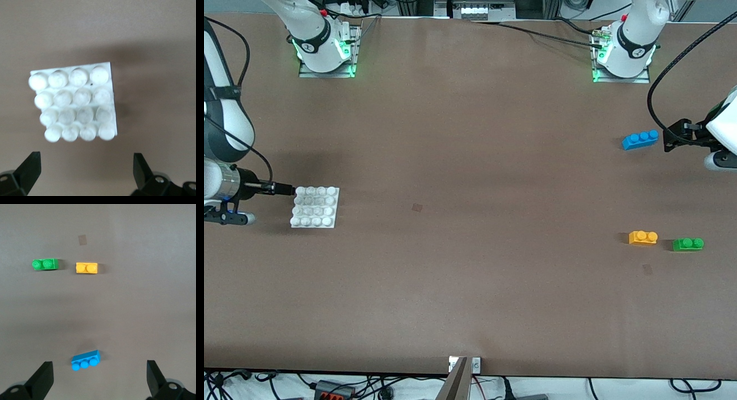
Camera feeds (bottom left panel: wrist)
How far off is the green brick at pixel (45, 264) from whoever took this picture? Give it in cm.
Depth: 47.1 centimeters.
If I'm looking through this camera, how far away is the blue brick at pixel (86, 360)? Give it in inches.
Roughly 21.7 inches from the viewpoint.
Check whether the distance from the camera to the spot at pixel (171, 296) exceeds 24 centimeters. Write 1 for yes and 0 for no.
1
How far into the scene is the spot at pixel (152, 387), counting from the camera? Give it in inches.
5.1 inches from the camera.
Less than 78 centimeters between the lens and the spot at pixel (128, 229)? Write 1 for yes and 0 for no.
1
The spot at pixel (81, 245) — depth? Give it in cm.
Around 50.6 centimeters.
